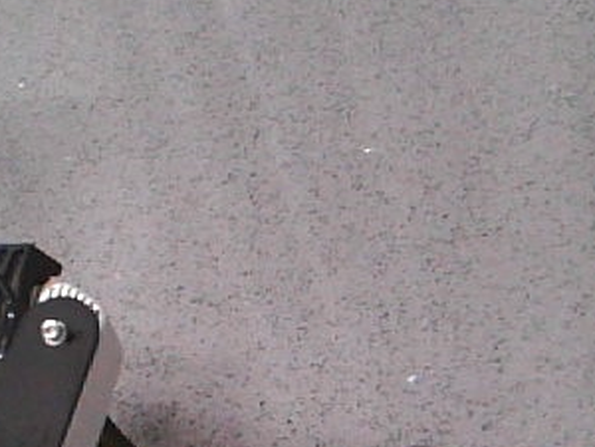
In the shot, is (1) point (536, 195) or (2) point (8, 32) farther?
(2) point (8, 32)

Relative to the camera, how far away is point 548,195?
48.4cm

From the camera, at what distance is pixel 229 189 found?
53.1 centimetres

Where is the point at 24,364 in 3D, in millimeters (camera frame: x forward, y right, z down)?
(262, -75, 39)

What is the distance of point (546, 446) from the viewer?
0.399 meters

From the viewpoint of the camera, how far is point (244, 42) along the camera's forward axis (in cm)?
61.3

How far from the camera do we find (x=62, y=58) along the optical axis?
644 millimetres

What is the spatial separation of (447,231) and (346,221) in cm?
5.0

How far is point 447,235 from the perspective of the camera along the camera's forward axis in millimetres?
480

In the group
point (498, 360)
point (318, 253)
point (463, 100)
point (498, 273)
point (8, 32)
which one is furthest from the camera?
point (8, 32)

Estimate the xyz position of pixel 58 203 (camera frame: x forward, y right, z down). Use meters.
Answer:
(0.553, -0.137, -0.012)

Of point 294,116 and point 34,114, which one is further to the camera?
point 34,114

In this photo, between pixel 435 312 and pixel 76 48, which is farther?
pixel 76 48

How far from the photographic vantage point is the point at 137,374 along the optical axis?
18.15 inches

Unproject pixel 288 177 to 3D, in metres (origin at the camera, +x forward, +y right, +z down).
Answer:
(0.528, -0.005, -0.024)

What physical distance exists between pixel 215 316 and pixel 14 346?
0.701 feet

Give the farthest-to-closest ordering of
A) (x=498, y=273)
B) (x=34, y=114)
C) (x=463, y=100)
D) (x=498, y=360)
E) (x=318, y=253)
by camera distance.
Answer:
(x=34, y=114) > (x=463, y=100) > (x=318, y=253) > (x=498, y=273) > (x=498, y=360)

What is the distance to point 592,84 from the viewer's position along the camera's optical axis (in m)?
0.526

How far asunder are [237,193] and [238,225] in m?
0.023

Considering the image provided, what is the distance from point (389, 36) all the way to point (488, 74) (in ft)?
0.226

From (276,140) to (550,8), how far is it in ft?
0.549

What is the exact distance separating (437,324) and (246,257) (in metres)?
0.104

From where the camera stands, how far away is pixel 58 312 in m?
0.269
